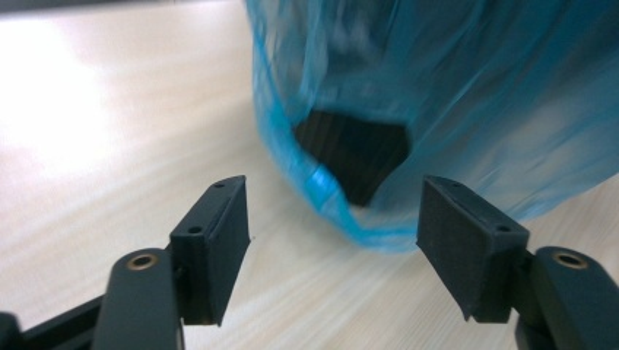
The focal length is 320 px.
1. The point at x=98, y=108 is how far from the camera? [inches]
10.0 in
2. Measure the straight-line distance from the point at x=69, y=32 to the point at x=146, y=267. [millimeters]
343 mm
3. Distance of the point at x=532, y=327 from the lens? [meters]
0.063 m
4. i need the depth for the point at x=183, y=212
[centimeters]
21.9 cm
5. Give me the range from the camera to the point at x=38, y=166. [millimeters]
212 mm
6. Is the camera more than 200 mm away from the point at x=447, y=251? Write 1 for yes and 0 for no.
0
